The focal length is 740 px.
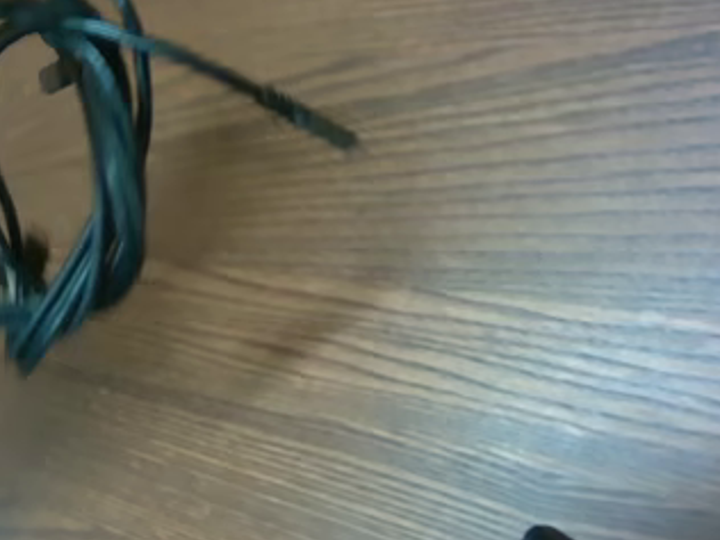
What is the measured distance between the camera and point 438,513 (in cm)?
34.6

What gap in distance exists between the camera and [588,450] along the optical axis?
0.33 meters

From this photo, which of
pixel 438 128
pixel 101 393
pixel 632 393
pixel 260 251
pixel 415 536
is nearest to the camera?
pixel 632 393

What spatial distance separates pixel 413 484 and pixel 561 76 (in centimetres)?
19.9

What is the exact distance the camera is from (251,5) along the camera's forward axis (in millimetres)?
436

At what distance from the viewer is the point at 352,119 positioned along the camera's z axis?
397mm

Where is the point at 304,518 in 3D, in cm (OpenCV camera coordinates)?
(-2.9, 12.5, 36.9)

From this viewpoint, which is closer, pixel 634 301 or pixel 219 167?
pixel 634 301

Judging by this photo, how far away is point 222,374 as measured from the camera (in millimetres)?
401

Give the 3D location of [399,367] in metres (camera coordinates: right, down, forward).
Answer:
(0.017, 0.047, 0.364)

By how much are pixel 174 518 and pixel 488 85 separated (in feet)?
0.92

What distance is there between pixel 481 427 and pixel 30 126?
367mm

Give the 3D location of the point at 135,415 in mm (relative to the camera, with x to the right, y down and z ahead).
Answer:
(-132, 86, 418)

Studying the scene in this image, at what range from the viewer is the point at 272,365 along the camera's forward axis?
390 millimetres

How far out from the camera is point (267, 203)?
0.41 meters

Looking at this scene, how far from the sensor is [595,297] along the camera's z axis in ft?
1.11

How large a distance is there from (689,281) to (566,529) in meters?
0.11

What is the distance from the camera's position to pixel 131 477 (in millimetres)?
413

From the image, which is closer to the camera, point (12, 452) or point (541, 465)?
point (541, 465)

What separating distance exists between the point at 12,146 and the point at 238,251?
21.7 cm

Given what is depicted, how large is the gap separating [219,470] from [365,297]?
123 millimetres

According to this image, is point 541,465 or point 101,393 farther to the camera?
point 101,393

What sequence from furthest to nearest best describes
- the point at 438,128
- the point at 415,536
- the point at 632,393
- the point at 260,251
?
1. the point at 260,251
2. the point at 438,128
3. the point at 415,536
4. the point at 632,393
